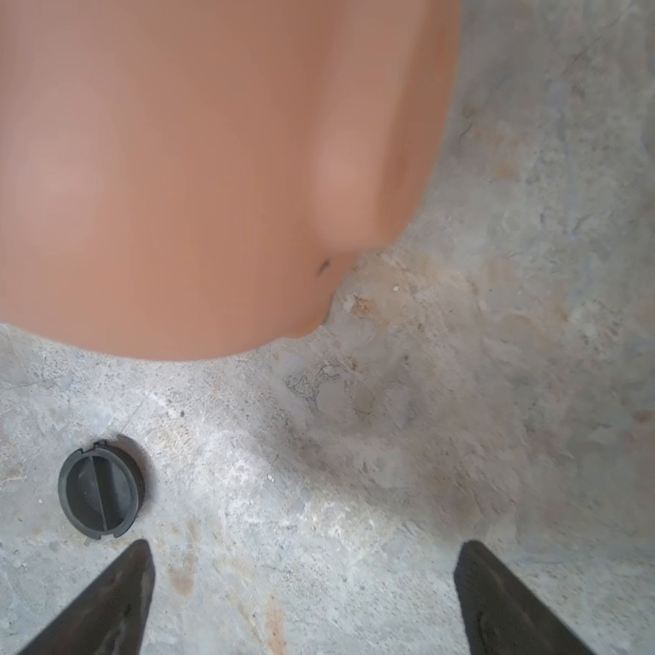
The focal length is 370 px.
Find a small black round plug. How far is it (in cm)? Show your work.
Position in the image: (100, 491)
Endpoints: (96, 443), (106, 535)
Span in the image = sqrt((106 - 96)^2 + (535 - 443)^2) = 93 px
Real span ≈ 3.4 cm
Depth = focal length * real span / span in the image = 370 * 3.4 / 93 = 13.5 cm
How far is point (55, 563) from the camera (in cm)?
15.8
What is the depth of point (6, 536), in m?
0.161
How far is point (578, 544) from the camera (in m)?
0.121
